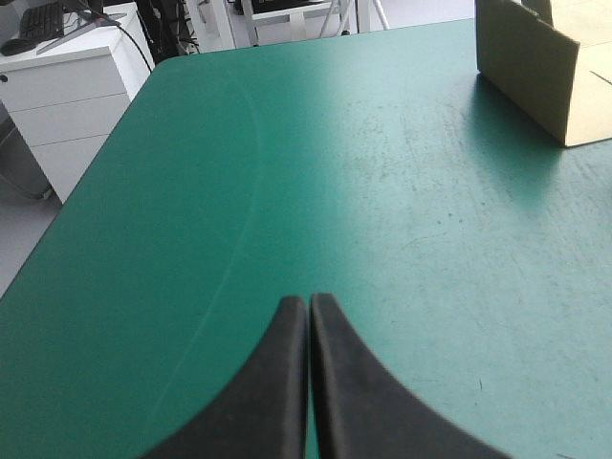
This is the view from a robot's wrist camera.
depth to the box @ (x=530, y=82):
0.467 metres
depth to the surface at (x=386, y=323):
0.321 metres
depth to the surface at (x=120, y=209):
0.464 metres
depth to the surface at (x=377, y=268):
0.360 metres
depth to the surface at (x=505, y=185):
0.413 metres
depth to the surface at (x=452, y=212):
0.396 metres
